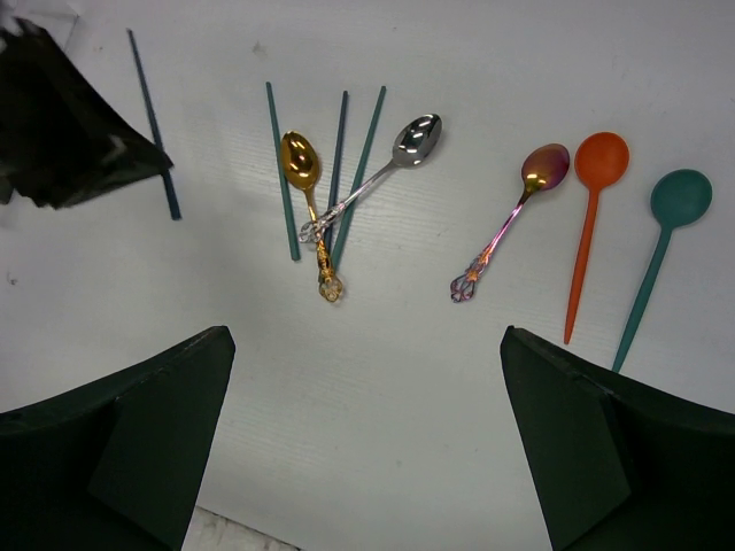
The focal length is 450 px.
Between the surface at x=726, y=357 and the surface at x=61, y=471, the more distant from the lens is the surface at x=726, y=357.
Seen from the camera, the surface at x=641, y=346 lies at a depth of 35.0 cm.
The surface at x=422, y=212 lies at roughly 40.1 cm from the camera.
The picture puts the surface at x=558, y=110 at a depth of 39.3 cm.
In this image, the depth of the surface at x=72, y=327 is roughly 44.9 cm.
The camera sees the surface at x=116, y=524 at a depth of 8.3 cm.
